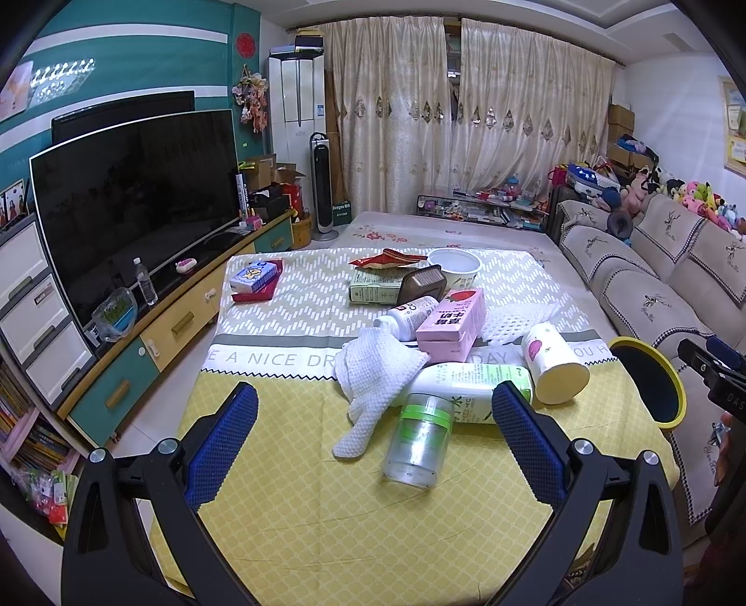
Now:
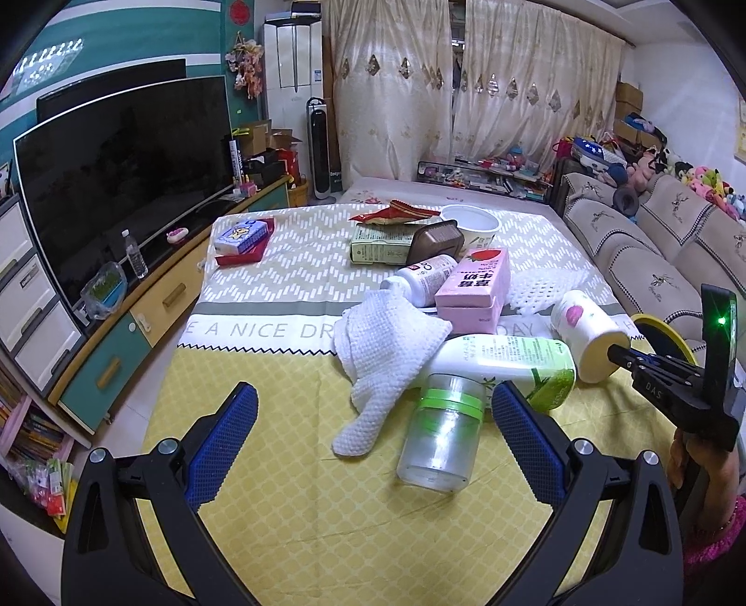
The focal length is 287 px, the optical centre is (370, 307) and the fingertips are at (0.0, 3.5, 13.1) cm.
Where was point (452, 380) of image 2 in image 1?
[426, 398]
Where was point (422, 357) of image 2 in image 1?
[402, 380]
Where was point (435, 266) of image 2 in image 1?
[419, 306]
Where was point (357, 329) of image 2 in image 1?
[354, 359]
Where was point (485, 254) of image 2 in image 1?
[461, 295]
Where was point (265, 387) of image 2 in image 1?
[279, 405]
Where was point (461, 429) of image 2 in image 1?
[433, 437]
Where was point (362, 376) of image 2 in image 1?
[357, 396]
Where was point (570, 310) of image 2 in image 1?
[532, 344]
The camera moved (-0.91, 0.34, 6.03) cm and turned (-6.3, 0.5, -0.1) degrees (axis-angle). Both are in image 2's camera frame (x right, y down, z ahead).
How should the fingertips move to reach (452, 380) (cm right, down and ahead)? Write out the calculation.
In image 1: (426, 398)
Lens distortion: small
Corrected for the turn = (426, 398) rotated by (6.3, -0.5, 0.1) degrees = (422, 364)
Disparity in x = 422 − 452 = -30 px
Pixels from centre = 422 − 370 = 52 px
Depth = (focal length × move right − pixels from centre × move ahead) / disparity = (287 × (-0.91) − 52 × 6.03) / (-30) = (-261.17 − 313.56) / (-30) = -574.73 / (-30) = 19.2 cm
Right of the camera ≈ 5.7 cm
Down from the camera ≈ 5.1 cm
From the fingertips = (right, down, depth) − fingertips = (5.7, 5.1, 19.2) − (0.0, 3.5, 13.1) = (5.7, 1.6, 6.1) cm
Between the fingers? no
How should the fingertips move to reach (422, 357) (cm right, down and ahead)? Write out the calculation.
In image 1: (402, 380)
Lens distortion: small
Corrected for the turn = (402, 380) rotated by (6.3, -0.5, 0.1) degrees = (399, 347)
Disparity in x = 399 − 422 = -23 px
Pixels from centre = 399 − 370 = 29 px
Depth = (focal length × move right − pixels from centre × move ahead) / disparity = (287 × (-0.91) − 29 × 6.03) / (-23) = (-261.17 − 174.87) / (-23) = -436.04 / (-23) = 19.0 cm
Right of the camera = (x − centre x) × depth / focal length = (422 − 370) × 19.0 / 287 = 3.4 cm
Down from the camera = (y − centre y) × depth / focal length = (357 − 307) × 19.0 / 287 = 3.3 cm
From the fingertips = (right, down, depth) − fingertips = (3.4, 3.3, 19.0) − (0.0, 3.5, 13.1) = (3.4, -0.2, 5.9) cm
Between the fingers? no
